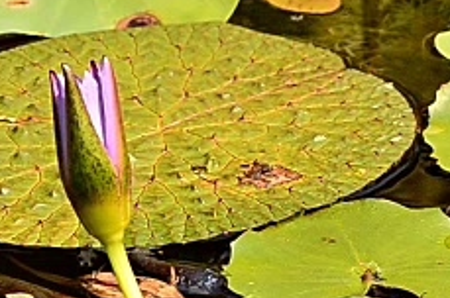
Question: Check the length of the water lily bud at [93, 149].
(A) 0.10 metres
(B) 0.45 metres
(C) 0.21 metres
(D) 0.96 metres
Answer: (A) 0.10 metres

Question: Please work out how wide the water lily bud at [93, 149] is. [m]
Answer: 0.04 metres

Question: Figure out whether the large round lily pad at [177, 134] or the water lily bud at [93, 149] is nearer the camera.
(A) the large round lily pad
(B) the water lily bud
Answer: (B) the water lily bud

